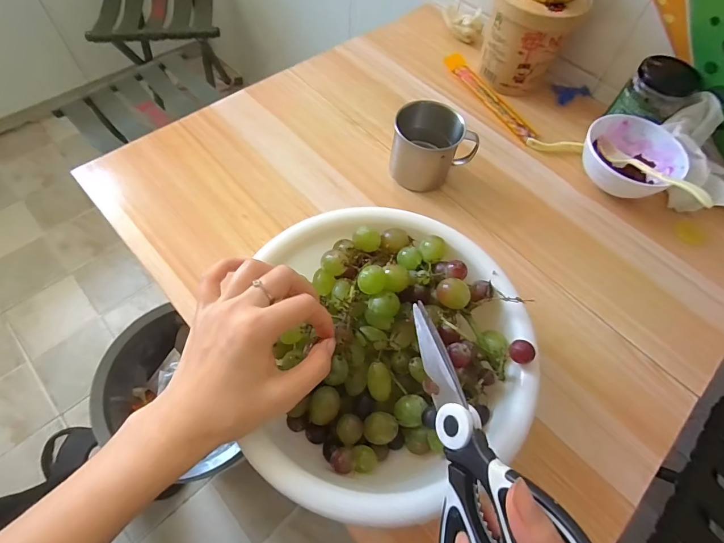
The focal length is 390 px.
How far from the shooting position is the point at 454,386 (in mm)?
235

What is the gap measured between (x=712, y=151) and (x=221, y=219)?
589mm

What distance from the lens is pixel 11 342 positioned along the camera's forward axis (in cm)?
86.7

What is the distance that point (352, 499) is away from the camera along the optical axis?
0.25 m

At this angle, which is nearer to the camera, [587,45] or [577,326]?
[577,326]

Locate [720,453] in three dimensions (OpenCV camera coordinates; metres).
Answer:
(0.482, 0.244, 0.528)

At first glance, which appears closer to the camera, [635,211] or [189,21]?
[635,211]

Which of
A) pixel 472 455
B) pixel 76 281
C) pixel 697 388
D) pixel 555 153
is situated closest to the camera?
pixel 472 455

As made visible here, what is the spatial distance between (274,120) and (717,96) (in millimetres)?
508

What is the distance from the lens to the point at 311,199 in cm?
43.6

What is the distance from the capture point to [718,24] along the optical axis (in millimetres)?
406

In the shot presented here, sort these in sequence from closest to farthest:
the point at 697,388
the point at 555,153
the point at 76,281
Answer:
the point at 697,388
the point at 555,153
the point at 76,281

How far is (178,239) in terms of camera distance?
1.305 feet

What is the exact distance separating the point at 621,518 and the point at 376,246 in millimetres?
286

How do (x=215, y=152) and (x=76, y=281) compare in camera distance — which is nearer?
(x=215, y=152)

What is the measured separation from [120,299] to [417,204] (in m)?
0.79

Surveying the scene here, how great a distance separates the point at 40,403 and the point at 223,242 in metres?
0.71

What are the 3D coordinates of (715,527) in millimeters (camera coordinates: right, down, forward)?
(452, 328, 503)

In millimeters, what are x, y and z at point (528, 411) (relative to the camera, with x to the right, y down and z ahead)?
(116, 98, 275)

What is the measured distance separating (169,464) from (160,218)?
0.27 metres

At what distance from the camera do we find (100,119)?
819 millimetres

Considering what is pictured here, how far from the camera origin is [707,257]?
0.43 metres

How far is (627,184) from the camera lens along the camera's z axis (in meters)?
0.44
